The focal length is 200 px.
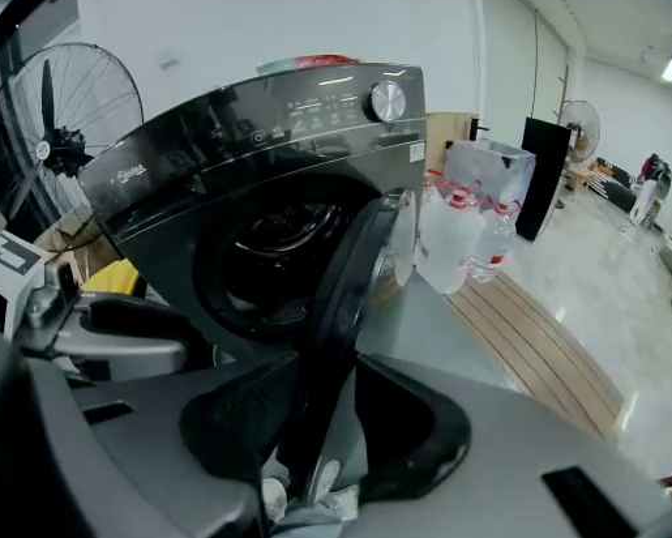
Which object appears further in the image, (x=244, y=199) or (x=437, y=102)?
(x=437, y=102)

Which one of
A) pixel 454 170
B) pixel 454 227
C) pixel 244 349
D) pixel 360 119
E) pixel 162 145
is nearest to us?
pixel 162 145

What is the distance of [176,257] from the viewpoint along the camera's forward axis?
272mm

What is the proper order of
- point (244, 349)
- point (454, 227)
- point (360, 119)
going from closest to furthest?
point (360, 119), point (244, 349), point (454, 227)

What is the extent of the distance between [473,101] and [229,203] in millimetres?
1778

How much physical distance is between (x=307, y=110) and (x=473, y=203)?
0.782 m

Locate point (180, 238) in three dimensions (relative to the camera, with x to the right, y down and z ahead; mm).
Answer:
(-242, -45, 255)

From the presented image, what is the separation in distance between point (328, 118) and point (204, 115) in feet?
0.528

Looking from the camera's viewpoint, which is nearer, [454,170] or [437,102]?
[437,102]

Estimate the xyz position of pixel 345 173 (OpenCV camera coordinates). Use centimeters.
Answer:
(1.5, -15.0, 28.8)

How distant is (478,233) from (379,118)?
736 mm

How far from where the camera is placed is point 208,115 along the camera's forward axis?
17.0 centimetres

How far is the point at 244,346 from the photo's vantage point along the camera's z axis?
19.42 inches

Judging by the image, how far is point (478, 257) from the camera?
95.8 centimetres

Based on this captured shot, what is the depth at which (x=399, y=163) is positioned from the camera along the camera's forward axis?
12.52 inches

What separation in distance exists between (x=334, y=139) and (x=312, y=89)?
7.4 cm

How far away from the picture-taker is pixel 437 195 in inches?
32.10

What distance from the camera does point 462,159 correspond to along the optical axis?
108.5 cm

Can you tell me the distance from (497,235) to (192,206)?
3.966 ft

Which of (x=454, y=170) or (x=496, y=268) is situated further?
(x=454, y=170)

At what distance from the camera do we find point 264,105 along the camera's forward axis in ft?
0.615

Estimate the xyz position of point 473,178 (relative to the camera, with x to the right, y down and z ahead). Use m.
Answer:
(0.890, -0.570, 1.055)

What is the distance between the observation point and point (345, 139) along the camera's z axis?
252mm
